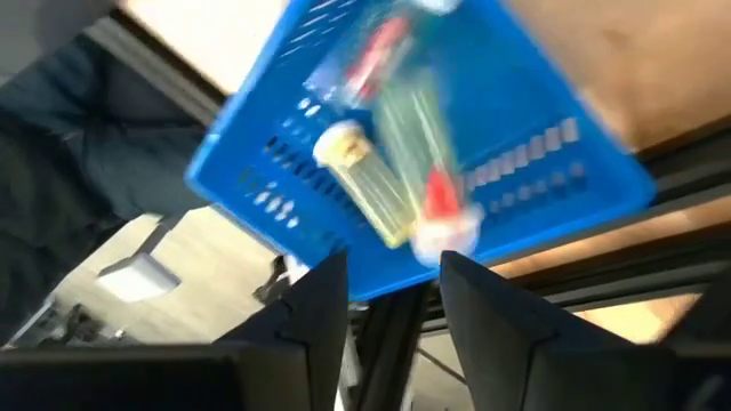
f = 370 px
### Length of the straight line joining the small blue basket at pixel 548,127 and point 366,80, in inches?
3.1 in

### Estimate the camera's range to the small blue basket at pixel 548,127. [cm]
15.6 cm

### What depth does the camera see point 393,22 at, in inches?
5.2 in

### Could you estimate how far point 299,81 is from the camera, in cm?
16.0 cm

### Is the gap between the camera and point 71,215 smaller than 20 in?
no

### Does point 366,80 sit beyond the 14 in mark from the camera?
no

